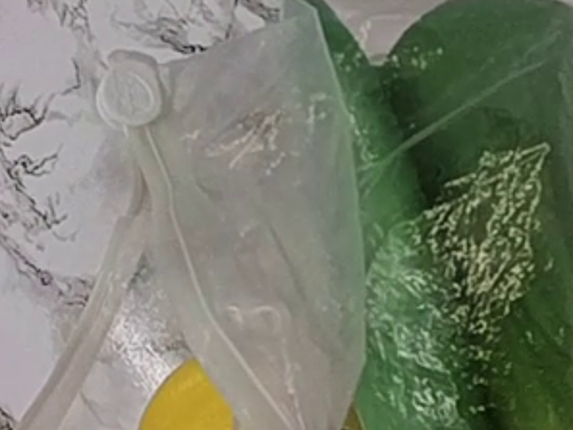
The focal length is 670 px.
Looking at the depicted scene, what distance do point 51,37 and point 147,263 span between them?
139 mm

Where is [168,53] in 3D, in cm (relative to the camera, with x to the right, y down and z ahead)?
(-5.3, -7.2, 28.8)

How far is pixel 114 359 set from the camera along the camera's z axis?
0.891 ft

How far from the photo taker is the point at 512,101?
0.497 ft

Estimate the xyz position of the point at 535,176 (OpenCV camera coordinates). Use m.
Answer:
(0.057, -0.008, 0.144)

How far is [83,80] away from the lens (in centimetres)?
30.7

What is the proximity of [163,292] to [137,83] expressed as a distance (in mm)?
93

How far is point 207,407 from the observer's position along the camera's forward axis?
0.197m

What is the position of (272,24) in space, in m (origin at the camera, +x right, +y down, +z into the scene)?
(-0.006, -0.078, 0.264)

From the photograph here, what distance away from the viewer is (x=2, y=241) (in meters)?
0.314

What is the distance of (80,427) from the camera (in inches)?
10.80

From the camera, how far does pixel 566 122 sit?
5.74 inches

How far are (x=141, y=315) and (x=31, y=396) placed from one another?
3.06 inches

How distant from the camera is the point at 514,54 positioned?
0.156m

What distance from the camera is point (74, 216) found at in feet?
0.970

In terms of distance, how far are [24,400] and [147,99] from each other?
0.154 m
